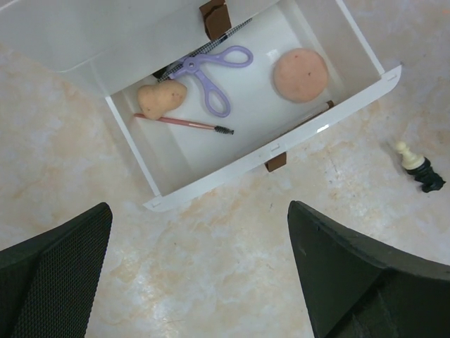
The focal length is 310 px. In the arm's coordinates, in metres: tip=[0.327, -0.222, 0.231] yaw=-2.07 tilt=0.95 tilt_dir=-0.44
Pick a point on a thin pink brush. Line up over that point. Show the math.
Thin pink brush: at (222, 130)
Where the gripper would land: (214, 199)
Gap right in the image ~ 0.009 m
Gap up in the image ~ 0.079 m
Image right, in the arm's axes = (cos(yaw), sin(yaw)) = (cos(-2.07), sin(-2.07)) = (-0.479, -0.878)
Image up, in the arm's axes = (-sin(yaw), cos(yaw)) = (0.878, -0.479)
Move = gap right * image right + gap up * image up = 0.009 * (-0.479, -0.878) + 0.079 * (0.878, -0.479) = (0.065, -0.046) m
Target = tip + move = (0.327, -0.222) + (0.065, -0.046) = (0.392, -0.268) m
Distance to move = sqrt(0.065**2 + (-0.046)**2) = 0.080 m
Lined up to begin with (within 0.02 m)? 0.080 >= 0.02, so no
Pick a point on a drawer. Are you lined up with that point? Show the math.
Drawer: at (189, 158)
Where the gripper would land: (214, 199)
Gap right in the image ~ -0.030 m
Gap up in the image ~ 0.049 m
Image right, in the arm's axes = (cos(yaw), sin(yaw)) = (cos(-2.07), sin(-2.07)) = (-0.479, -0.878)
Image up, in the arm's axes = (-sin(yaw), cos(yaw)) = (0.878, -0.479)
Move = gap right * image right + gap up * image up = -0.030 * (-0.479, -0.878) + 0.049 * (0.878, -0.479) = (0.057, 0.003) m
Target = tip + move = (0.327, -0.222) + (0.057, 0.003) = (0.384, -0.219) m
Distance to move = sqrt(0.057**2 + 0.003**2) = 0.057 m
Lined up (within 0.02 m)? 0.057 >= 0.02, so no
